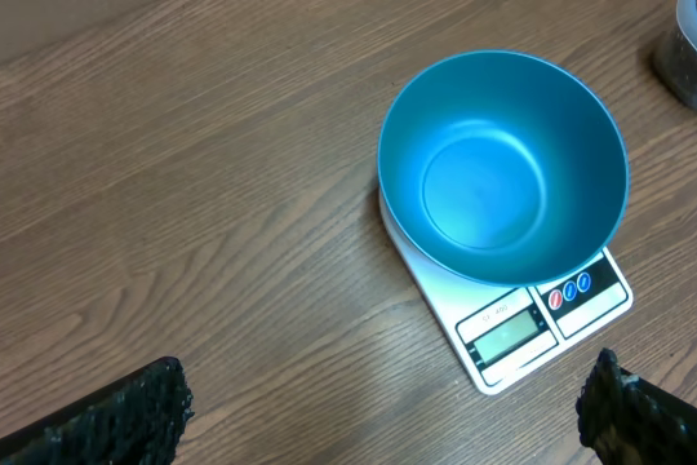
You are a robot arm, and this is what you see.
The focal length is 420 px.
Prompt: If the gripper's fingertips can travel only 600 mm, is the white scale at x=510, y=327 within reach? Return a boolean.
Response: True

Prompt: Which horizontal direction in the frame should the gripper slide to get away from the blue bowl at x=504, y=167?
Response: Left

Prompt: On screen, must the blue bowl at x=504, y=167 move down or up to reach the white scale at x=510, y=327?
Response: Down

Prompt: Judging by the camera view, is the red button at x=555, y=297 farther away than 200 mm from the gripper's fingertips, straight-line? Return a boolean.
Response: True

Prompt: Does pushing the gripper 630 mm ahead make its fingertips overshoot the blue bowl at x=504, y=167? Return a boolean.
Response: True

